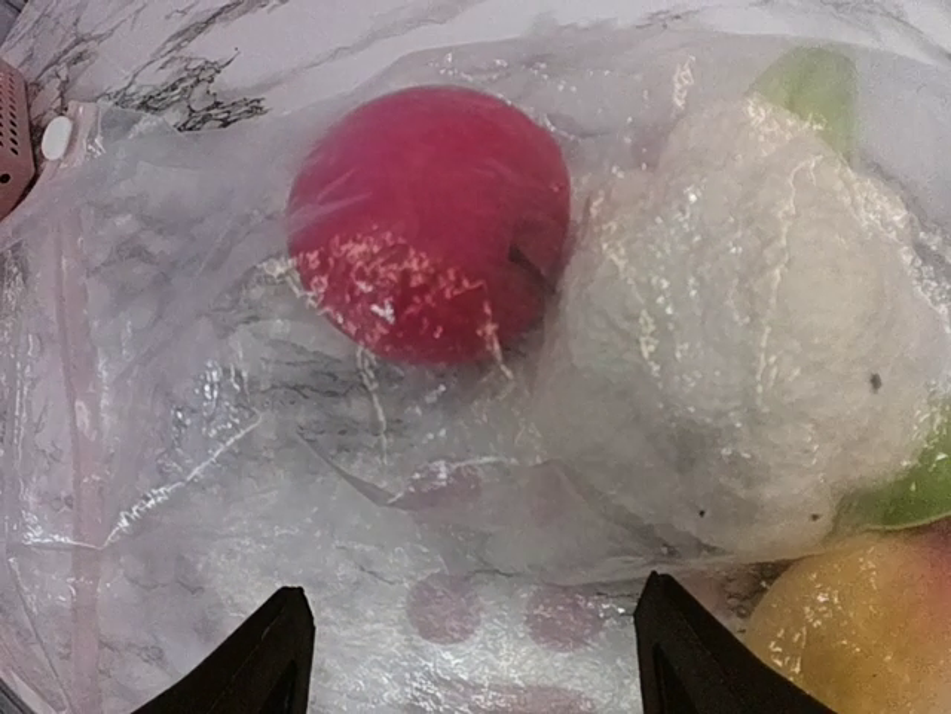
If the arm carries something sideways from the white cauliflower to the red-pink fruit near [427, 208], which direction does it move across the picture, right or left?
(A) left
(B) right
(A)

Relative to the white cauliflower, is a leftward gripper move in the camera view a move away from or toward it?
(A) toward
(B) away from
(B)

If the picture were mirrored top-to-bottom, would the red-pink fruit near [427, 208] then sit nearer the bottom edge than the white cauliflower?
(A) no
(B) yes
(B)

